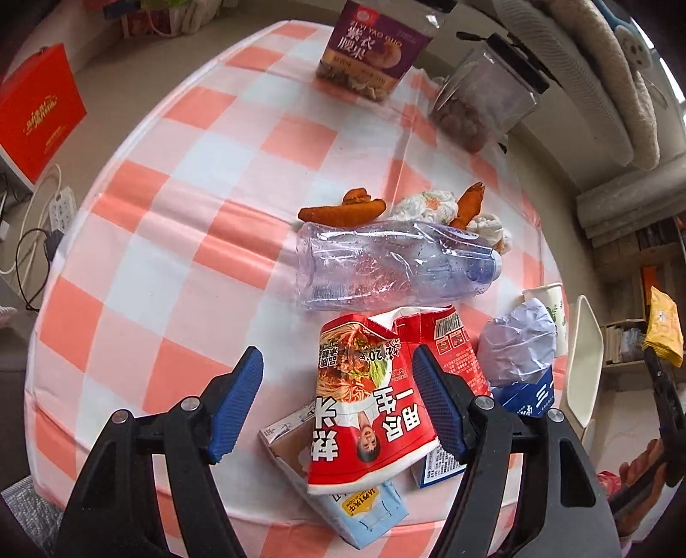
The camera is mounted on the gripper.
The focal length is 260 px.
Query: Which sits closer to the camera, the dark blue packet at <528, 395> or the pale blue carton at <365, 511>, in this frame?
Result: the pale blue carton
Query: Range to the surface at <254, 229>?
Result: 0.183 metres
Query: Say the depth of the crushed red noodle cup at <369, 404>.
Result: 0.120 metres
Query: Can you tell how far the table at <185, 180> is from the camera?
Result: 0.173 metres
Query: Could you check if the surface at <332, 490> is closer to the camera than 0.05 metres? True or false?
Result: false
